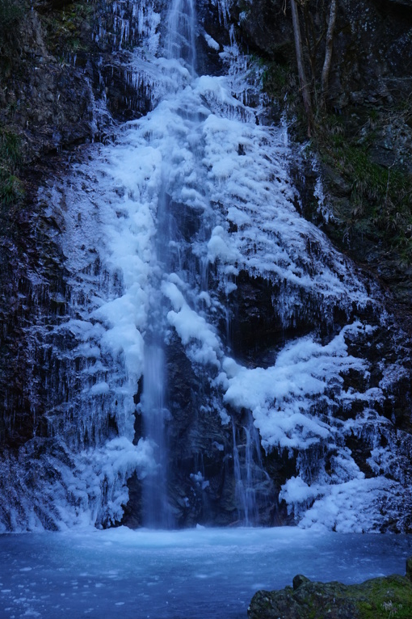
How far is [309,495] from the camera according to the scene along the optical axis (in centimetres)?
719

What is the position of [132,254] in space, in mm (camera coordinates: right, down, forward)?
(-1012, -766, 8489)

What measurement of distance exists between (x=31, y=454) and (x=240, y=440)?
2401mm

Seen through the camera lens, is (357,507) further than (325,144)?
No

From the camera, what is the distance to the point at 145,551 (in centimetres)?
576

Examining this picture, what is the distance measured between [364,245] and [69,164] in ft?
15.7

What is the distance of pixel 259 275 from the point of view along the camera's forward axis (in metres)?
8.45

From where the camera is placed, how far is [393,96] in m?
11.0

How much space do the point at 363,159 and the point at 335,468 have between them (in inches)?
220

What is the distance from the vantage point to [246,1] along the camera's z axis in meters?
12.3

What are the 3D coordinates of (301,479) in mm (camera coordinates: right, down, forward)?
(1092, 1941, 7265)

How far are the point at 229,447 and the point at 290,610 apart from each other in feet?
12.4

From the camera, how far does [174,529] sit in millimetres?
6807

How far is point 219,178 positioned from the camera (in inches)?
374

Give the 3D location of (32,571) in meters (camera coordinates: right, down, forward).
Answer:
(-1.39, 2.10, 5.03)

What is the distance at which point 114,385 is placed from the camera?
734cm

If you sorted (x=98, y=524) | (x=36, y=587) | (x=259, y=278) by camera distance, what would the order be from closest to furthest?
(x=36, y=587)
(x=98, y=524)
(x=259, y=278)

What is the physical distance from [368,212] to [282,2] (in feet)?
17.1

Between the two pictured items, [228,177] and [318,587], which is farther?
[228,177]

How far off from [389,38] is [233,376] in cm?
720

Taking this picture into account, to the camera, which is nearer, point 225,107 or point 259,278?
point 259,278

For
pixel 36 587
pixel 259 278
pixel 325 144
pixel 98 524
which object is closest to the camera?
pixel 36 587

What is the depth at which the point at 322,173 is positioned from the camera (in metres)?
10.3
